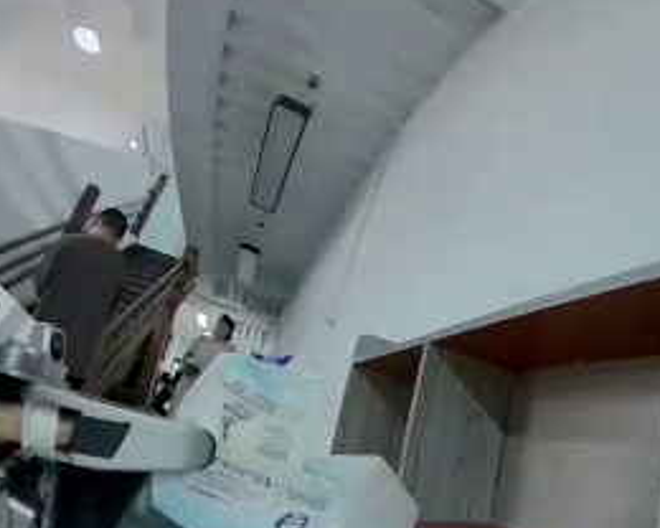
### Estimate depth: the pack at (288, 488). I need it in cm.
18.0

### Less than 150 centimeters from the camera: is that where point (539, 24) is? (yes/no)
Yes.

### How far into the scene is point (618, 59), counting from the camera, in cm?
52.8

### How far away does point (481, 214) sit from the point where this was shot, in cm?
76.3

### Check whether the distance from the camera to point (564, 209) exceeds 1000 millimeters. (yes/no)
No.

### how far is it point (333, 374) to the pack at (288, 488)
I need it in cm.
130.1

